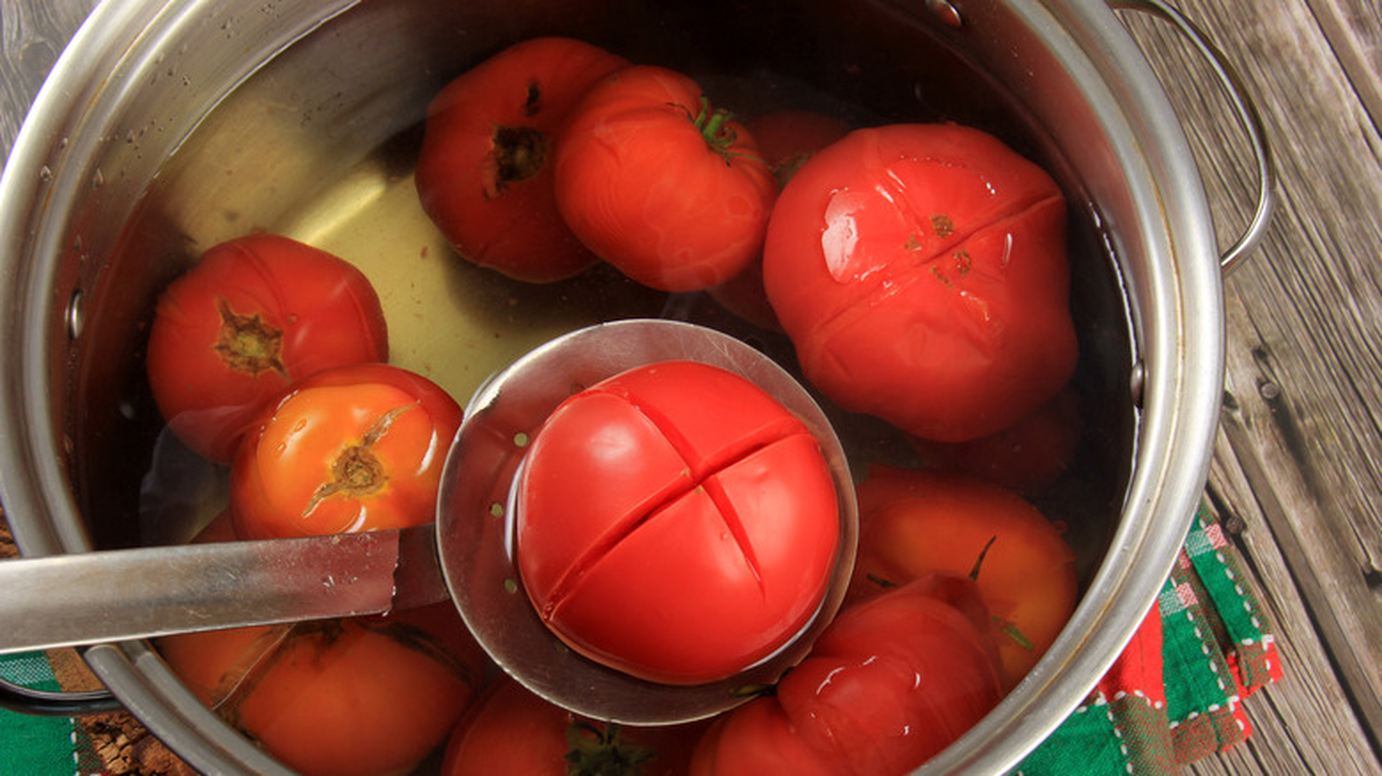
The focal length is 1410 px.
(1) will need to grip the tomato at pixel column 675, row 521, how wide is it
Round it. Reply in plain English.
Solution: I'd put it at 8 cm.
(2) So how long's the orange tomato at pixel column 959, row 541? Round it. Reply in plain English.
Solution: I make the orange tomato at pixel column 959, row 541 about 7 cm.
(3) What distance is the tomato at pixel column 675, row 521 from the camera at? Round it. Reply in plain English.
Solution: Estimated at 34 cm.
